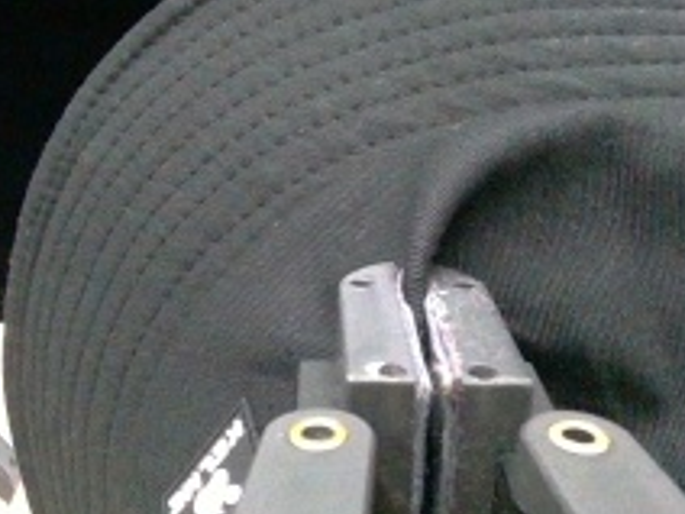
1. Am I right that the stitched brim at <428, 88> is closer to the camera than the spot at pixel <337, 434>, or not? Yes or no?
No.
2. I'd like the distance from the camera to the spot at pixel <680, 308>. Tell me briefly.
It's roughly 111 mm from the lens.
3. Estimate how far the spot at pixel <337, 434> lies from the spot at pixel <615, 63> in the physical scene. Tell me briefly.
Roughly 85 mm.
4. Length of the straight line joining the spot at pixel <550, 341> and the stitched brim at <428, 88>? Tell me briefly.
About 47 mm, straight-line.
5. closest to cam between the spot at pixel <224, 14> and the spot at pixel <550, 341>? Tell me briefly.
The spot at pixel <550, 341>, it seems.
